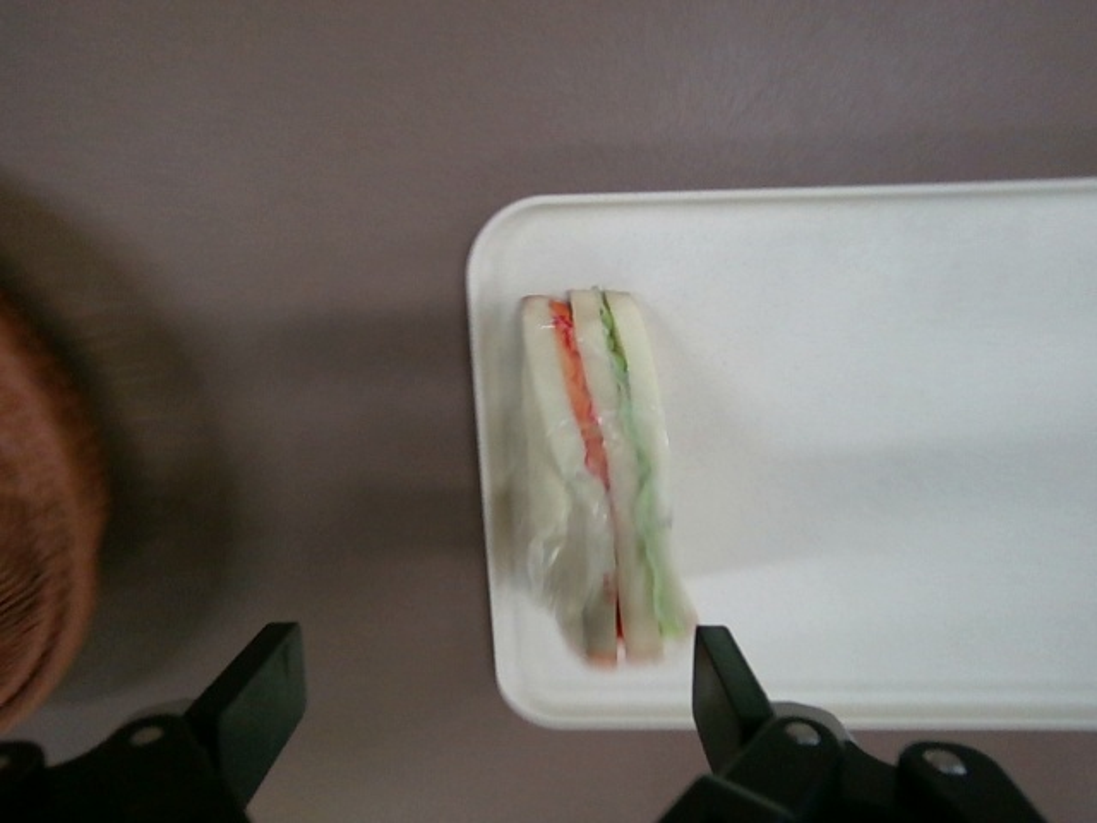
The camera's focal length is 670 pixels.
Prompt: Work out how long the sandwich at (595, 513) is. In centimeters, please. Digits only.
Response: 14.6

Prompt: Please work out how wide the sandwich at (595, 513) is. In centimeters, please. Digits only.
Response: 6.0

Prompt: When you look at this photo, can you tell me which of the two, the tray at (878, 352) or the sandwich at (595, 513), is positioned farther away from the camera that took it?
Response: tray

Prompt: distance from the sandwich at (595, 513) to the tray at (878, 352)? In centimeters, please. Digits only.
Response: 14.9

